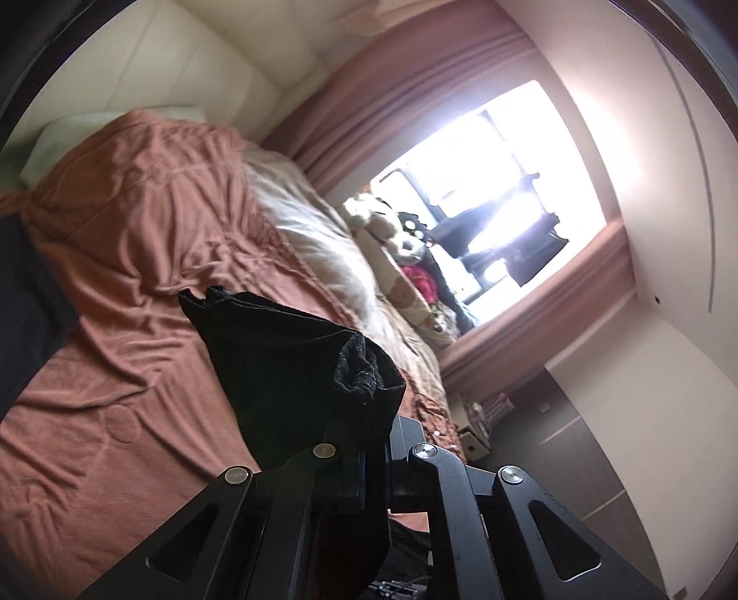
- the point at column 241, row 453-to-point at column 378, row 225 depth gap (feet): 4.0
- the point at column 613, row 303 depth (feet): 5.3
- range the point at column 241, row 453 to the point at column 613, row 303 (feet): 8.2
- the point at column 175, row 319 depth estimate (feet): 1.3
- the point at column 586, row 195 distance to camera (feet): 4.9
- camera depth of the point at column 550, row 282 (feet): 5.2
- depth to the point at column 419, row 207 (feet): 7.2
